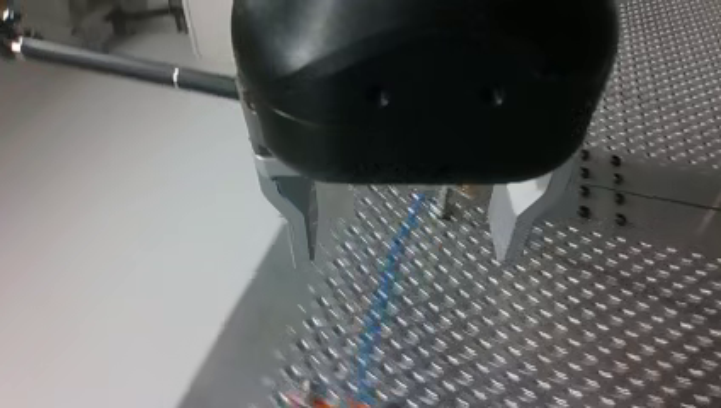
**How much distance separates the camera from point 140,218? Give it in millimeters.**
1453

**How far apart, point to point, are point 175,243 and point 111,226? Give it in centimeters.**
19.9

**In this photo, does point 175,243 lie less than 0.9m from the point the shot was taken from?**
No.

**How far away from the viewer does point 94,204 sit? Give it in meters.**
1.488

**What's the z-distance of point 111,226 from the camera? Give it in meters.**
1.430

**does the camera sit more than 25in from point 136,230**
Yes.

